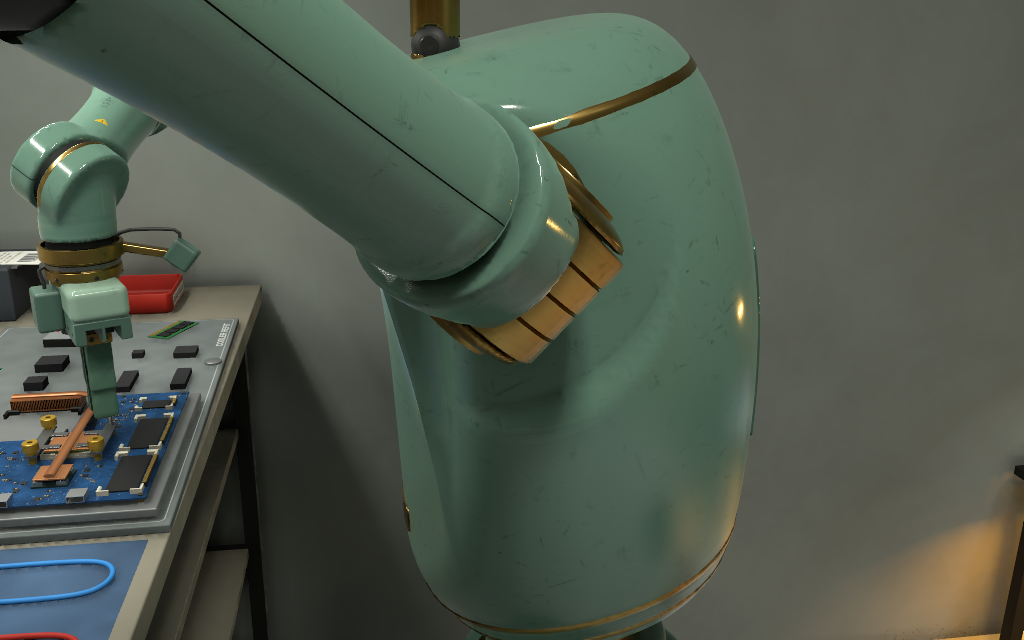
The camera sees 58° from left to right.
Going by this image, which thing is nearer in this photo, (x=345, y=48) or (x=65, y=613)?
(x=345, y=48)

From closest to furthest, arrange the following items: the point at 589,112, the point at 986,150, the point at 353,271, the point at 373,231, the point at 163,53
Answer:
1. the point at 163,53
2. the point at 373,231
3. the point at 589,112
4. the point at 353,271
5. the point at 986,150

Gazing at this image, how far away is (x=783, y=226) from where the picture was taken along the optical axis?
1.569 m

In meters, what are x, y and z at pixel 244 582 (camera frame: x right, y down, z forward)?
(-0.467, 0.458, 1.617)

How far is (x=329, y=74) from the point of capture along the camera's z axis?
325 mm

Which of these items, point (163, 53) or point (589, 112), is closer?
point (163, 53)

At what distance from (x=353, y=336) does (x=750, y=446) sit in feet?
2.447

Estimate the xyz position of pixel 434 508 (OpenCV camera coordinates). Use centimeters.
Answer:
(-5.9, 14.4, 70.8)

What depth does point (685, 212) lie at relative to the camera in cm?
60.2

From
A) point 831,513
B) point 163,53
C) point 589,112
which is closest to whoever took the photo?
point 163,53

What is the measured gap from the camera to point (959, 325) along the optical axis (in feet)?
5.516

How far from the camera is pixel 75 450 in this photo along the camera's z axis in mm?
825

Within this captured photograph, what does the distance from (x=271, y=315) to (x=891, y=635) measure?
1.383m

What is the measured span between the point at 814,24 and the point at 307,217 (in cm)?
85.7

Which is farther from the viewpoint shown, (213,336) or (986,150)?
(986,150)

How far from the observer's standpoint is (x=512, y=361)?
50.7 cm

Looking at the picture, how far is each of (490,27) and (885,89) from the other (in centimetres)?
66.2

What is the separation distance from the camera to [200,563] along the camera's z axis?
113.5 cm

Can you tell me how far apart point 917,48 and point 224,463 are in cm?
127.6

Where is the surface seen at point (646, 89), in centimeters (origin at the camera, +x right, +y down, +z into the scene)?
(8.6, -14.8, 59.3)

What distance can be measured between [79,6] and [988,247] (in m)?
1.687

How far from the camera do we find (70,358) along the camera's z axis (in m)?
1.108

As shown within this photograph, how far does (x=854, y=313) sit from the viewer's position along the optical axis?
164.1 centimetres
